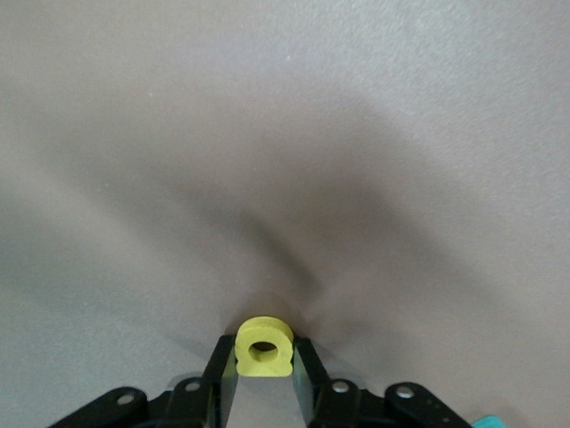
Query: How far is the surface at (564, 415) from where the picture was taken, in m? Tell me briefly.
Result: Roughly 0.153 m from the viewpoint.
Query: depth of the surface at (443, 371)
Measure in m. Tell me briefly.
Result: Somewhere near 0.151 m.
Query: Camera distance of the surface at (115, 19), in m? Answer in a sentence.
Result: It's 0.119 m away.
